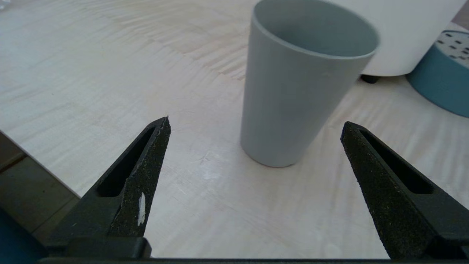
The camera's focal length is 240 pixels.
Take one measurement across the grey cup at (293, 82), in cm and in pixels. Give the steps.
Physical span ≈ 6.7 cm
Edges: (245, 78), (350, 88)
Apparent span = √((350 - 245)² + (88 - 78)²) = 105 px
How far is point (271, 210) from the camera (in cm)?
18.2
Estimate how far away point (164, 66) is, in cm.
29.1
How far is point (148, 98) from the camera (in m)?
0.25
